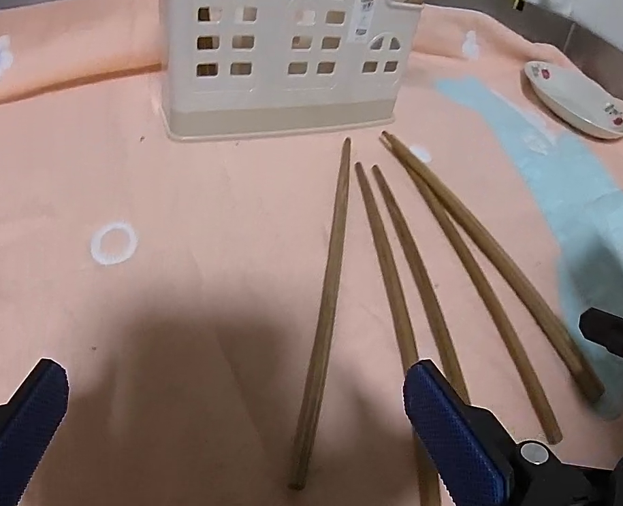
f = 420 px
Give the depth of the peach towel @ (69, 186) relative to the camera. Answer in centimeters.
22.3
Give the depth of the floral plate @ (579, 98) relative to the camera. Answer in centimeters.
51.2
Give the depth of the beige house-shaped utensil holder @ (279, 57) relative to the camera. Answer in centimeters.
25.2
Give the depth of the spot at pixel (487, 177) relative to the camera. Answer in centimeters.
31.7
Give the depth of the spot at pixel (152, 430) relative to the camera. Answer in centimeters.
14.4
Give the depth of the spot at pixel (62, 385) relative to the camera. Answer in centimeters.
9.5
